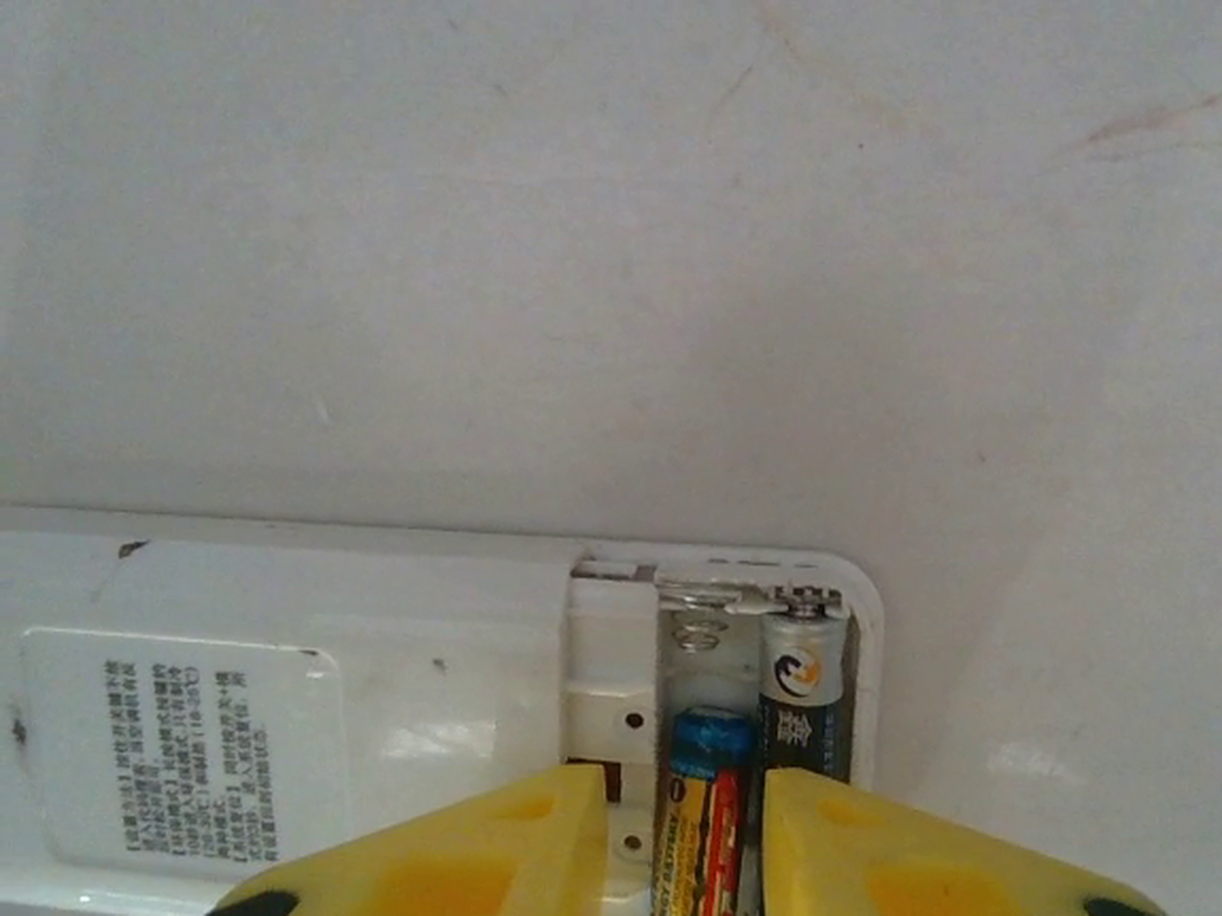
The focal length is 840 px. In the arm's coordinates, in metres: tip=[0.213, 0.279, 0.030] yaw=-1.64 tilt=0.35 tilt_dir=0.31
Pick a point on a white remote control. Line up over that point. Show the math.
White remote control: pixel (277, 638)
Going straight down, the gripper lands at: (687, 808)
Gap right in the picture ≈ -0.047 m
Gap up in the picture ≈ 0.019 m
Picture right, in the arm's axes = (cos(yaw), sin(yaw)) = (cos(-1.64), sin(-1.64)) = (-0.069, -0.998)
Picture up, in the arm's axes = (-sin(yaw), cos(yaw)) = (0.998, -0.069)
Move = gap right × picture right + gap up × picture up = -0.047 × (-0.069, -0.998) + 0.019 × (0.998, -0.069) = (0.022, 0.046) m
New position = tip + move = (0.213, 0.279) + (0.022, 0.046) = (0.235, 0.325) m
Length of the move = √(0.022² + 0.046²) = 0.051 m
Lined up to begin with (within 0.02 m)? 0.051 ≥ 0.02, so no
